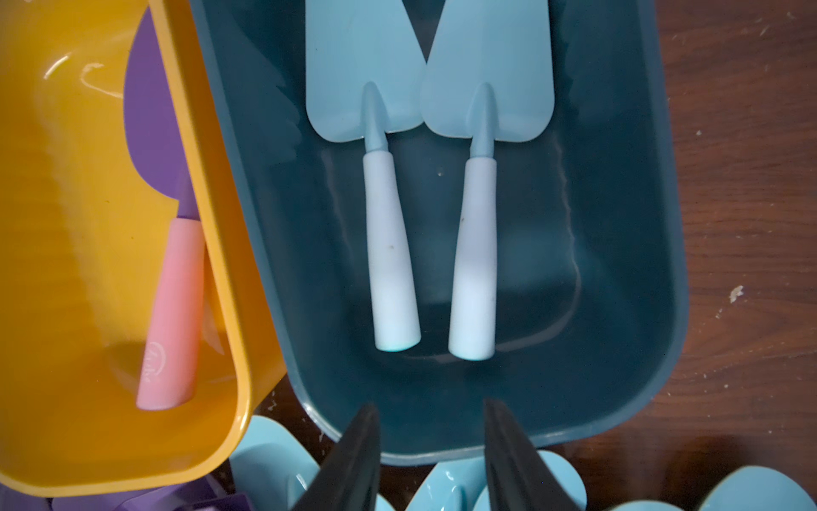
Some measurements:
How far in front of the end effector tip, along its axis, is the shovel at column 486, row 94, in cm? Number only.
11.0

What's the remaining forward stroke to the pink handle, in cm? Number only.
6.5

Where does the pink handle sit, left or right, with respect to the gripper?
left

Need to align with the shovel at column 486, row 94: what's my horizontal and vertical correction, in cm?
right: 3.8 and up: 9.1

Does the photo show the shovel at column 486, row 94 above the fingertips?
yes

